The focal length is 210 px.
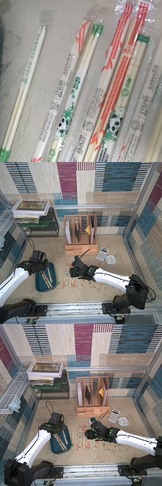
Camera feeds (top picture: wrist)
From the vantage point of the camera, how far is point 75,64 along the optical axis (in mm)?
242

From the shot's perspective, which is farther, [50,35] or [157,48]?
[50,35]

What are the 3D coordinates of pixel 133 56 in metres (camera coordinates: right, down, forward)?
(0.056, -0.023, 0.221)

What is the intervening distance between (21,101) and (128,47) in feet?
0.47

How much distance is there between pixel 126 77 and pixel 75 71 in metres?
0.06

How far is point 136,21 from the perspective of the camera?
0.750ft

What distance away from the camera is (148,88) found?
0.687ft

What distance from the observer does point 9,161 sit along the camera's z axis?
0.25 m

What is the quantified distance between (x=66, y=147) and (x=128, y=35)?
135mm

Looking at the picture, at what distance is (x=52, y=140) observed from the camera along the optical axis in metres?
0.23

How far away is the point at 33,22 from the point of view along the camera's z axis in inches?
11.00

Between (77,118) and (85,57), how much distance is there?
6.5 cm

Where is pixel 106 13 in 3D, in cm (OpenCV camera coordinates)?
(2.9, -7.2, 24.5)

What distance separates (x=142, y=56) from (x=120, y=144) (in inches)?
3.49

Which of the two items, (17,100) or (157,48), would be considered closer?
(157,48)

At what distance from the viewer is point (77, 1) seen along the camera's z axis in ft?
0.86

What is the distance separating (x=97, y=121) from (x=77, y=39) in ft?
0.30

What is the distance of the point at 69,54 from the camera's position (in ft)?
0.80

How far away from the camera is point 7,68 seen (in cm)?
28.0

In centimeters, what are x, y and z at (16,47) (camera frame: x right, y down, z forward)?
(-8.7, -4.1, 28.2)
